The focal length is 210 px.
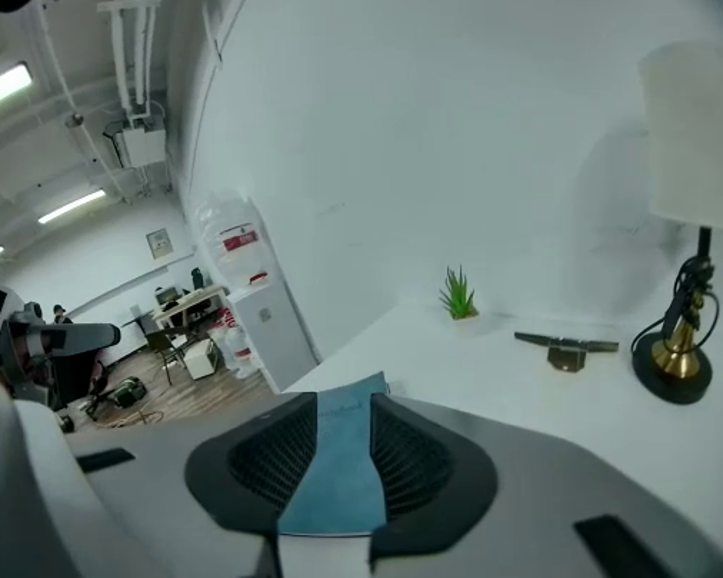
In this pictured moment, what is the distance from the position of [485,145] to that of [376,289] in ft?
1.482

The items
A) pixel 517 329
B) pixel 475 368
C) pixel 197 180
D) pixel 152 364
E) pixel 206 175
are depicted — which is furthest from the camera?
pixel 152 364

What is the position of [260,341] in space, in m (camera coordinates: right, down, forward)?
(-0.514, 0.271, 1.023)

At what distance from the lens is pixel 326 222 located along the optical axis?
0.674 meters

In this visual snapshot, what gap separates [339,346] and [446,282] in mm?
647

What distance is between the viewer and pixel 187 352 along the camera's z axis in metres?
2.024

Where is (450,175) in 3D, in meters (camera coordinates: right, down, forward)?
(0.173, -0.215, 0.369)

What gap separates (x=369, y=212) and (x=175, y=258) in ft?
18.473

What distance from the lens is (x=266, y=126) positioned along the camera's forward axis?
670 millimetres

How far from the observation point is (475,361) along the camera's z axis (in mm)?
324

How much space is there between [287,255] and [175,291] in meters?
3.123

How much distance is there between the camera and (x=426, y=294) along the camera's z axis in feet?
1.725

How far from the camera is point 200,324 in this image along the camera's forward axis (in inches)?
164.71

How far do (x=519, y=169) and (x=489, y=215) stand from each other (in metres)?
0.096

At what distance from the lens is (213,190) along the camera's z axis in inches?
58.71

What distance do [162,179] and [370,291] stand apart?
5.606m

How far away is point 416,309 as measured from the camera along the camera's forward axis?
0.533 m

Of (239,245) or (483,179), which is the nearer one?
(483,179)

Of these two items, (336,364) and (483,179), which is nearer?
(483,179)

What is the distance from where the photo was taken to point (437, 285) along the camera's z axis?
0.495m

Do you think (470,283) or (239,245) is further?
(239,245)

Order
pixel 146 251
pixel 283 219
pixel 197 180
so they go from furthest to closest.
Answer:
1. pixel 146 251
2. pixel 197 180
3. pixel 283 219

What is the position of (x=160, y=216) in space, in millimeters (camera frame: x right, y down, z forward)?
(-4624, -1671, 3663)
